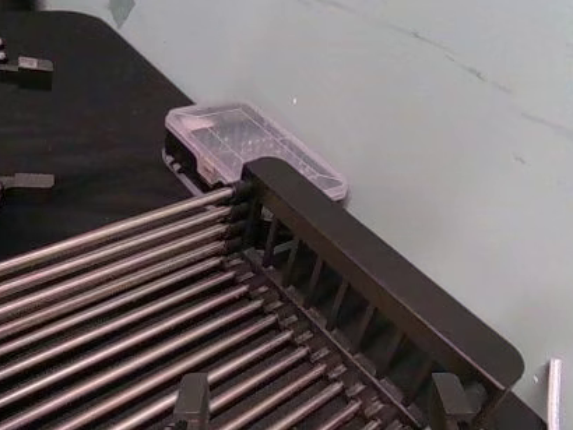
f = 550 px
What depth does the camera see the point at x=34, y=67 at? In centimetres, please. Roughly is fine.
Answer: around 32 cm
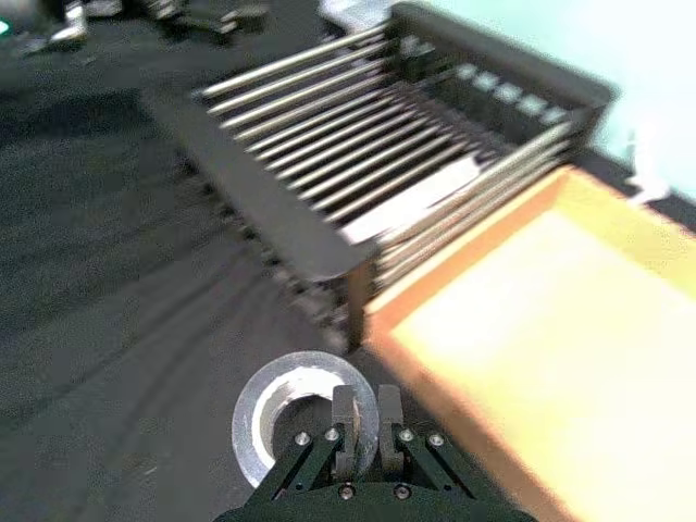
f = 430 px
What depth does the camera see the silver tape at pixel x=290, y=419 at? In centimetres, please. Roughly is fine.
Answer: around 24 cm
